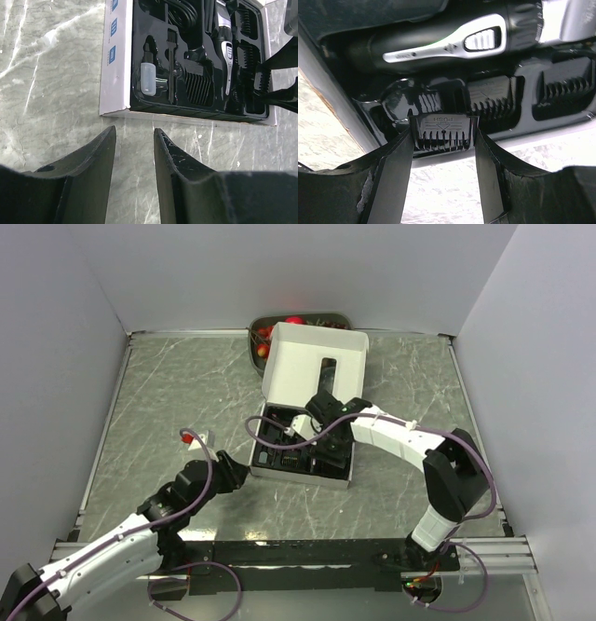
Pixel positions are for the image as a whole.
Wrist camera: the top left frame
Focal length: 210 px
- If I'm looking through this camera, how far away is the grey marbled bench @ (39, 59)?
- 19 centimeters
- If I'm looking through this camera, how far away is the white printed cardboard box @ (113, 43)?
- 20 centimeters
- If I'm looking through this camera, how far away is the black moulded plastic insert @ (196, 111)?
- 22 centimeters
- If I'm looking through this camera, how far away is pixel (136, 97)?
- 18 centimeters
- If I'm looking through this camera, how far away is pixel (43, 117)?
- 19 centimeters
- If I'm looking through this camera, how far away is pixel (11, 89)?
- 18 centimeters
